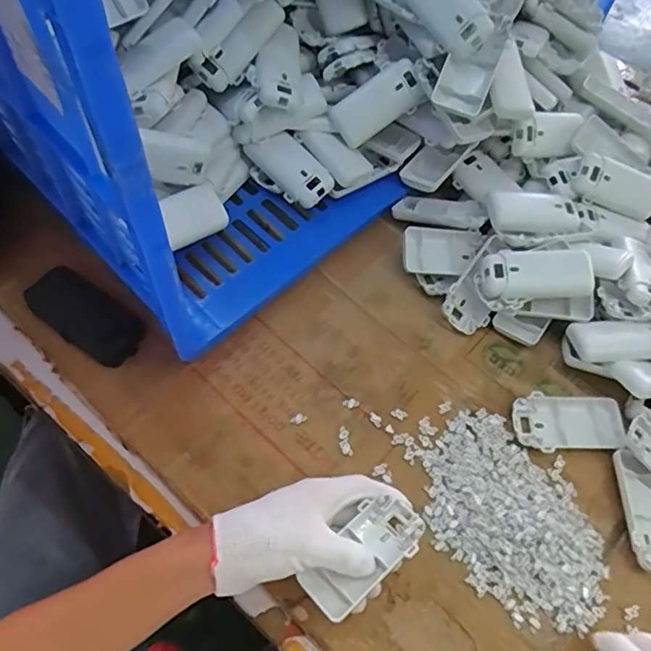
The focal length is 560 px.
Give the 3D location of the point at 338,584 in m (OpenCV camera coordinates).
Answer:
(0.009, 0.183, 0.393)

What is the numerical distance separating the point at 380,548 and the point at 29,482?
40.3cm

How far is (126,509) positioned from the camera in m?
0.554

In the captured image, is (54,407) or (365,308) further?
(365,308)

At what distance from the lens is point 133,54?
458 millimetres

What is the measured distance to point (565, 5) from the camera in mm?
564

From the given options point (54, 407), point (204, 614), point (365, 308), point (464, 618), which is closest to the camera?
point (464, 618)

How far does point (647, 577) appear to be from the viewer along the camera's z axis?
436 millimetres

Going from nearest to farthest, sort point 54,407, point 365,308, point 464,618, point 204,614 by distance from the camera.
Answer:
point 464,618 < point 54,407 < point 365,308 < point 204,614

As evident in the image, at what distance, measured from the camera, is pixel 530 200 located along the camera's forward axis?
0.536 meters

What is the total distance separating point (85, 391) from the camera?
48.7 centimetres

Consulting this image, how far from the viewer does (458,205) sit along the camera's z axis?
57.0cm

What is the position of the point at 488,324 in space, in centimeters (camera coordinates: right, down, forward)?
(15.5, -0.1, 52.9)

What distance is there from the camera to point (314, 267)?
0.541m

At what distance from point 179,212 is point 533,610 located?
43.0 centimetres

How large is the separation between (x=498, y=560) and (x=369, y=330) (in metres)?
0.221

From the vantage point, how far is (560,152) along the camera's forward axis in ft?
1.880

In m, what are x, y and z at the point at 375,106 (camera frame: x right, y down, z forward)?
(0.048, -0.212, 0.538)

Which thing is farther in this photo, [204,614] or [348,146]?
[204,614]

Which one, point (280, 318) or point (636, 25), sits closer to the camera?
point (280, 318)

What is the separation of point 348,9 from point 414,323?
0.303 metres

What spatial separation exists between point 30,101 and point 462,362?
0.399 metres

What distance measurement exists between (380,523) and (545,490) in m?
0.144
